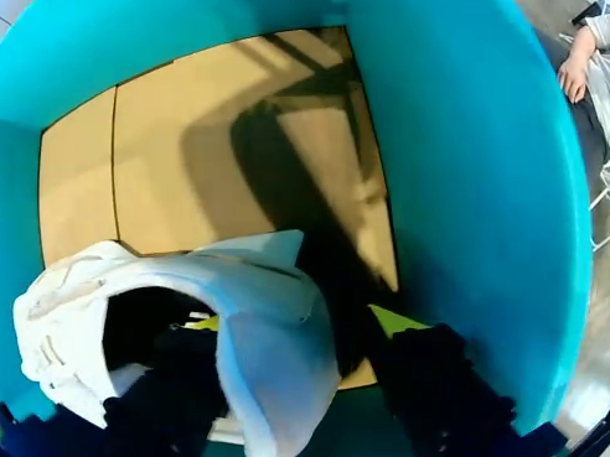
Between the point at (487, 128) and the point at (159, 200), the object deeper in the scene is the point at (159, 200).
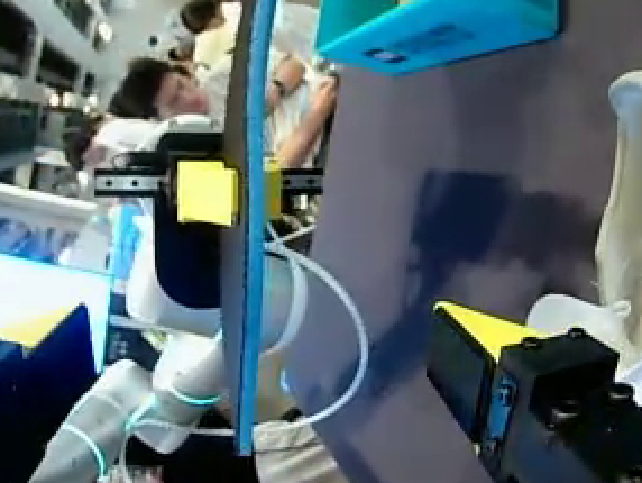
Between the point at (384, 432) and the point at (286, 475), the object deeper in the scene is the point at (286, 475).
